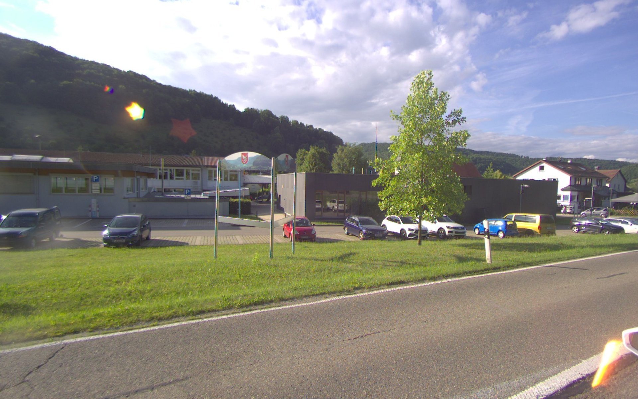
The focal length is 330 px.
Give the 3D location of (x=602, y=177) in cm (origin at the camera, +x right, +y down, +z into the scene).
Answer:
(6166, -509, 7182)

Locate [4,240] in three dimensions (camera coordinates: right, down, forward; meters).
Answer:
(-14.88, 1.76, 15.33)

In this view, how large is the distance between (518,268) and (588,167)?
85966mm

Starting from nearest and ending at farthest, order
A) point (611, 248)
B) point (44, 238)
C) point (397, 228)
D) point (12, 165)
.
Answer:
1. point (611, 248)
2. point (44, 238)
3. point (397, 228)
4. point (12, 165)

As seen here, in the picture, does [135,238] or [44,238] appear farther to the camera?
[44,238]

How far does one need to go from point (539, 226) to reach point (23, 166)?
43.6m

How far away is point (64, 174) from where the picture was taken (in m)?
29.3

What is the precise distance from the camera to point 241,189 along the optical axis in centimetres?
4484

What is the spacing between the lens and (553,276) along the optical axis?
6.69 meters

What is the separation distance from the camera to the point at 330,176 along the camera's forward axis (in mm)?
34749

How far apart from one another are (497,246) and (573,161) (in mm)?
78661

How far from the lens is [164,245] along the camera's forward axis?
16562mm

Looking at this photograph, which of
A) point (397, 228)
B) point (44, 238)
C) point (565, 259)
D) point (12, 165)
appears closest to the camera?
point (565, 259)

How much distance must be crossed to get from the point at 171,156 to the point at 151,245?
39.9 metres

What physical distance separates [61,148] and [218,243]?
159 feet

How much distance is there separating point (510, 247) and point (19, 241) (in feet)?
72.5

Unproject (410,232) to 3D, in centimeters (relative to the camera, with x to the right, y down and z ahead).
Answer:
(624, 207, 2292)

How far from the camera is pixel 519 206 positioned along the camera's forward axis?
44152 millimetres

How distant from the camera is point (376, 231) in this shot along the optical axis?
21870mm

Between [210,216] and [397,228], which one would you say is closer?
[397,228]

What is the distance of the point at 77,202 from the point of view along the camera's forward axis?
1167 inches

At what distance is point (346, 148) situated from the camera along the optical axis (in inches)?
3079
